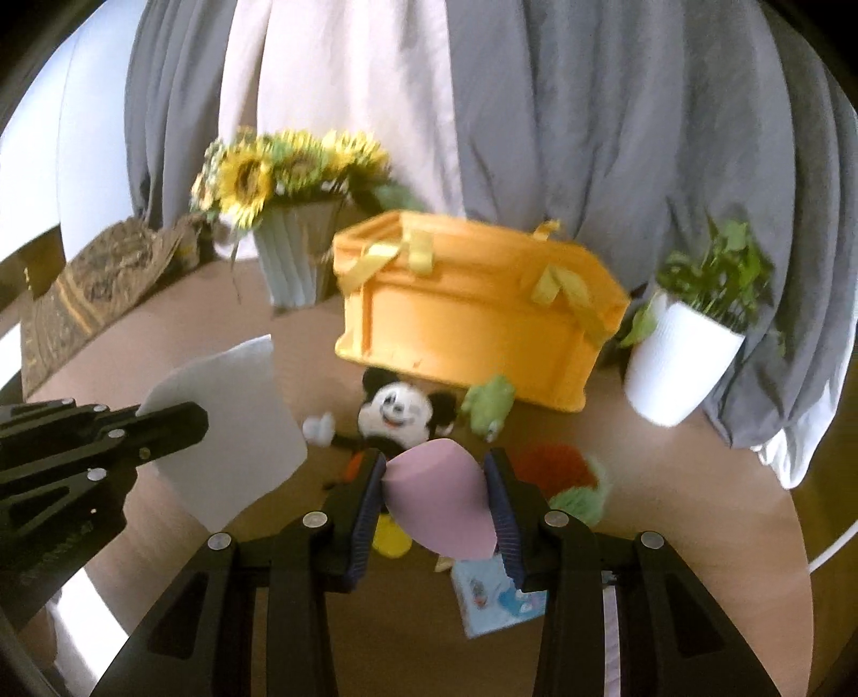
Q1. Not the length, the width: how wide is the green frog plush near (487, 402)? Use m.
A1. roughly 0.042 meters

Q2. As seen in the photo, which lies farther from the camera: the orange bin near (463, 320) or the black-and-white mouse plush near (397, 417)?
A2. It's the orange bin.

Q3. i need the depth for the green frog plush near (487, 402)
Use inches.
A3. Looks like 11.4 inches.

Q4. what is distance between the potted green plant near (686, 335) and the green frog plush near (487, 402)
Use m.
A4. Around 0.229 meters.

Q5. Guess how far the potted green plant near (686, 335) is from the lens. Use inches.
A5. Maybe 10.7 inches.

